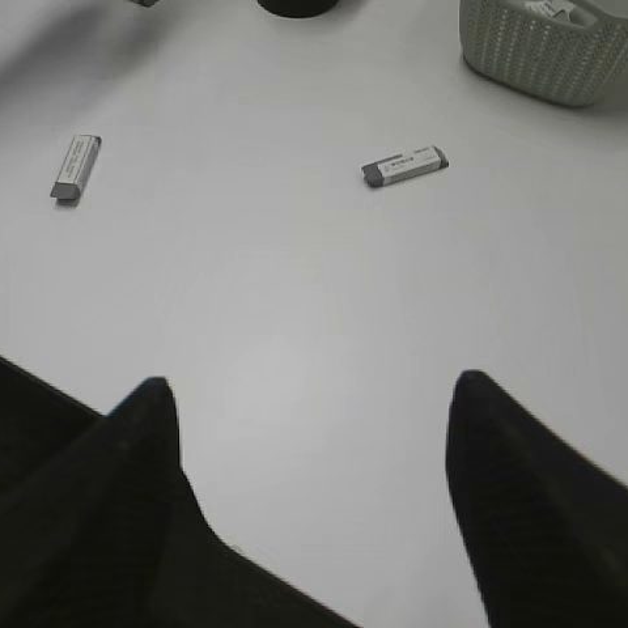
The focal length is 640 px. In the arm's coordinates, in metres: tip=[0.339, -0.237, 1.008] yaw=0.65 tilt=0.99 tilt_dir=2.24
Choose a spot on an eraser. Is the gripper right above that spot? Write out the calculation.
Eraser: pixel (402, 166)
Where the gripper would land: (325, 591)
Error right in the picture ≈ 0.060 m
Error up in the picture ≈ 0.266 m
Picture right, in the arm's axes = (cos(yaw), sin(yaw)) = (cos(0.65), sin(0.65)) = (0.796, 0.605)
Picture up, in the arm's axes = (-sin(yaw), cos(yaw)) = (-0.605, 0.796)
Move = error right × picture right + error up × picture up = 0.060 × (0.796, 0.605) + 0.266 × (-0.605, 0.796) = (-0.113, 0.248) m
New position = tip + move = (0.339, -0.237) + (-0.113, 0.248) = (0.226, 0.011) m
Length of the move = √((-0.113)² + 0.248²) = 0.273 m
Lined up (within 0.02 m)? 0.273 ≥ 0.02, so no
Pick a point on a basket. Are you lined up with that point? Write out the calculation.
Basket: pixel (561, 51)
Where the gripper would land: (325, 591)
Error right in the picture ≈ 0.173 m
Error up in the picture ≈ 0.333 m
Picture right, in the arm's axes = (cos(yaw), sin(yaw)) = (cos(0.65), sin(0.65)) = (0.796, 0.605)
Picture up, in the arm's axes = (-sin(yaw), cos(yaw)) = (-0.605, 0.796)
Move = error right × picture right + error up × picture up = 0.173 × (0.796, 0.605) + 0.333 × (-0.605, 0.796) = (-0.064, 0.370) m
New position = tip + move = (0.339, -0.237) + (-0.064, 0.370) = (0.275, 0.133) m
Length of the move = √((-0.064)² + 0.370²) = 0.375 m
Lined up (within 0.02 m)? 0.375 ≥ 0.02, so no
